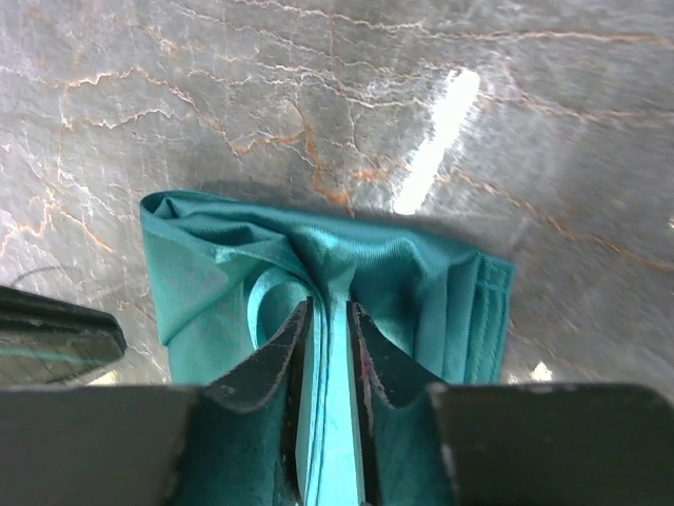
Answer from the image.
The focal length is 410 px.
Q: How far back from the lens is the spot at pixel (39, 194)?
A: 27.9 cm
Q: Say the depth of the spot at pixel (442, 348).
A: 13.3 cm
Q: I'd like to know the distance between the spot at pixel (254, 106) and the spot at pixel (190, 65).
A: 3.7 cm
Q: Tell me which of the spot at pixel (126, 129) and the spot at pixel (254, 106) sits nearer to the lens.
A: The spot at pixel (254, 106)
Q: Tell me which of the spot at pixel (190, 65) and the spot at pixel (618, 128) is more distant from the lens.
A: The spot at pixel (190, 65)
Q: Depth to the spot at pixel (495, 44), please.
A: 10.6 cm
